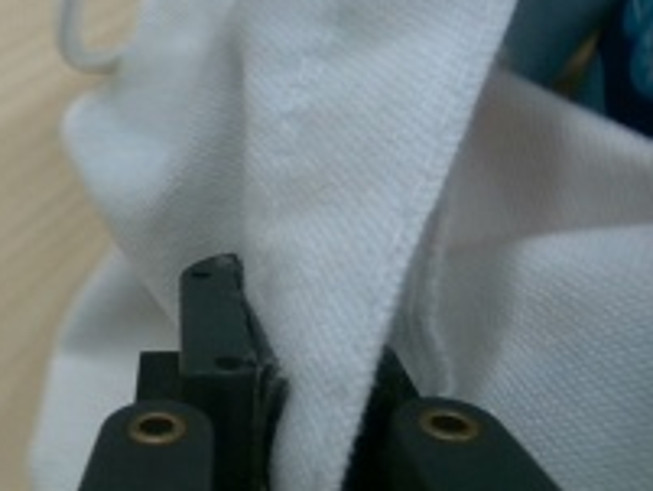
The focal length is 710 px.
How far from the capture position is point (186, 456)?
64mm

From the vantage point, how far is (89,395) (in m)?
0.172

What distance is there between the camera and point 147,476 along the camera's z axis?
61 mm

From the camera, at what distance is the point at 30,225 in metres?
0.206

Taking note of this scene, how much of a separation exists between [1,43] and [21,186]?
8.0cm

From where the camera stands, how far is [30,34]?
265 mm

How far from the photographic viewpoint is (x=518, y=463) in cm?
6.7

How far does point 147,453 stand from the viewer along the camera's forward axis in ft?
0.210

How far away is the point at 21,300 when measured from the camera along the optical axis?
0.189m

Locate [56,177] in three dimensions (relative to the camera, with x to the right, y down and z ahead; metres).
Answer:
(-0.088, -0.023, 0.220)

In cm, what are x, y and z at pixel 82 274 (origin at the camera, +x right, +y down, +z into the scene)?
(-7.1, 0.8, 19.7)

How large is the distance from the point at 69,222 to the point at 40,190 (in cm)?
1.8

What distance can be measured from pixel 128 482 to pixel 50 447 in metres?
0.116

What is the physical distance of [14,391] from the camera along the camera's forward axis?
17.2 centimetres

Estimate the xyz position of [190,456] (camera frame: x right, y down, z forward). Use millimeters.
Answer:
(-13, 20, 64)
